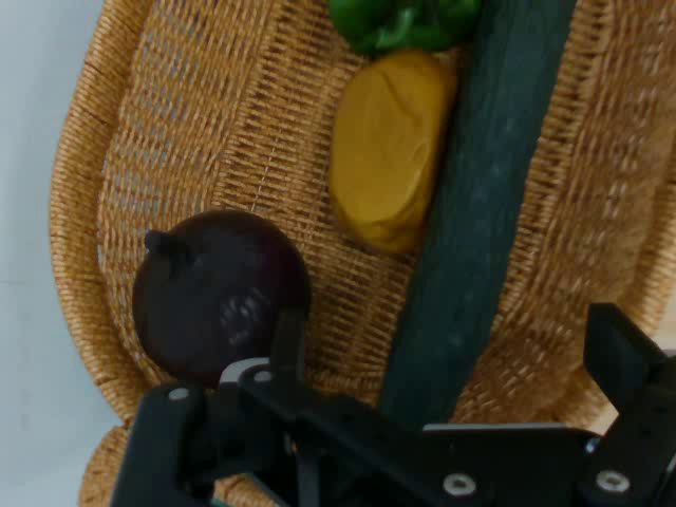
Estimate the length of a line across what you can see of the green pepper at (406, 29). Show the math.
Physical size ≈ 6.0 cm
Opposite edges: (336, 29), (472, 29)
Size in the image = 472 − 336 = 136 px
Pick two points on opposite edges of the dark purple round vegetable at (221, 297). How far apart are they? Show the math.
Physical size ≈ 7.7 cm
Opposite edges: (133, 311), (309, 285)
Size in the image = √((309 − 133)² + (311 − 285)²) = 178 px
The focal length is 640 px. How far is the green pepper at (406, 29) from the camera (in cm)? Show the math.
Distance from the camera = focal length × physical size / size in the image = 640 × 6.0 / 136 = 28.2 cm
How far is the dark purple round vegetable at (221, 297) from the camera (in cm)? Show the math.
Distance from the camera = focal length × physical size / size in the image = 640 × 7.7 / 178 = 27.7 cm
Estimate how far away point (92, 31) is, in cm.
38.9
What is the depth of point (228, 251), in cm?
27.3
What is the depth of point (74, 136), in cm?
30.1
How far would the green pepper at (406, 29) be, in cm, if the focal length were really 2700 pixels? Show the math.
Distance from the camera = focal length × physical size / size in the image = 2700 × 6.0 / 136 = 119.1 cm
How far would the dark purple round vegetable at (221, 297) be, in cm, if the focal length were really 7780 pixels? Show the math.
Distance from the camera = focal length × physical size / size in the image = 7780 × 7.7 / 178 = 336.6 cm
